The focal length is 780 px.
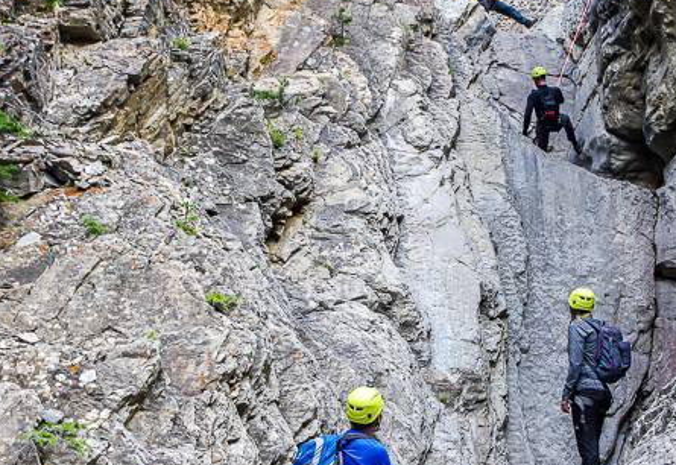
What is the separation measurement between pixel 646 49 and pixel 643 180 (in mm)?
3102

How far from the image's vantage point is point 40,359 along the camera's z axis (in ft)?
24.0

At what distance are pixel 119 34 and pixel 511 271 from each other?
28.5ft

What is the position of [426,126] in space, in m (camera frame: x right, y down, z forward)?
(1.91, -2.28, 17.08)

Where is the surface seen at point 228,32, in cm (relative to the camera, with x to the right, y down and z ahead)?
(-234, -426, 1684)

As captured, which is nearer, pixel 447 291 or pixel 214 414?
pixel 214 414

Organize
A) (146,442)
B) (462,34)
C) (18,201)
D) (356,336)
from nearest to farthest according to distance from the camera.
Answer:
1. (146,442)
2. (18,201)
3. (356,336)
4. (462,34)

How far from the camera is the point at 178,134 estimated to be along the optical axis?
41.3 feet

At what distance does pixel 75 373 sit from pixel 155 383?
31.1 inches

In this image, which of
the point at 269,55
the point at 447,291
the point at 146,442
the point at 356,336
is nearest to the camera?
the point at 146,442

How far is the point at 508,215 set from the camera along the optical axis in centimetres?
1676

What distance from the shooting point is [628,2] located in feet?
63.1

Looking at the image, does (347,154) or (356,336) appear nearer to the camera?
(356,336)

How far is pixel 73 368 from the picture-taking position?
7.35 meters

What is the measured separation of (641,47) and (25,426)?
55.8 feet

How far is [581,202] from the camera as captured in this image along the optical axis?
17697 millimetres

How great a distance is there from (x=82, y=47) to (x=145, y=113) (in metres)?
1.54

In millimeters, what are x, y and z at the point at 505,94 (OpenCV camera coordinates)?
(4859, -3987, 22961)

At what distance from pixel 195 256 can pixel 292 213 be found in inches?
167

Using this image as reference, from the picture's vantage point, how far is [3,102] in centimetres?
996

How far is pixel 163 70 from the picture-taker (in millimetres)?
12282

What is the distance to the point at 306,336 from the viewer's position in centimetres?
1133
